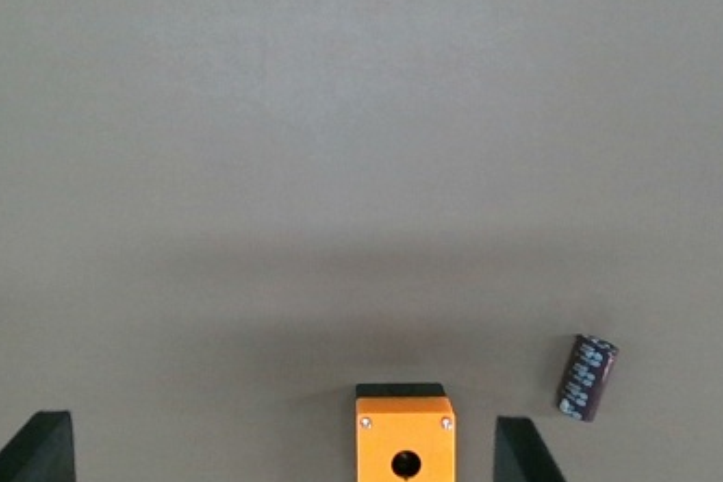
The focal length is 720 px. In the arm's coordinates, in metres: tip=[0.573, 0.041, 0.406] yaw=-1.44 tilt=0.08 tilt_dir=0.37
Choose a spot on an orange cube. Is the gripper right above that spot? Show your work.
Orange cube: pixel (403, 455)
Where the gripper would land: (330, 228)
Offset right in the image ≈ 0.055 m
Offset up in the image ≈ -0.171 m
Image right, in the arm's axes = (cos(yaw), sin(yaw)) = (cos(-1.44), sin(-1.44)) = (0.130, -0.991)
Image up, in the arm's axes = (-sin(yaw), cos(yaw)) = (0.991, 0.130)
Move = offset right * image right + offset up * image up = 0.055 * (0.130, -0.991) + (-0.171) * (0.991, 0.130) = (-0.162, -0.077) m
New position = tip + move = (0.573, 0.041) + (-0.162, -0.077) = (0.411, -0.036) m
Length of the move = sqrt((-0.162)^2 + (-0.077)^2) = 0.179 m
Lined up (within 0.02 m)? 0.179 >= 0.02, so no
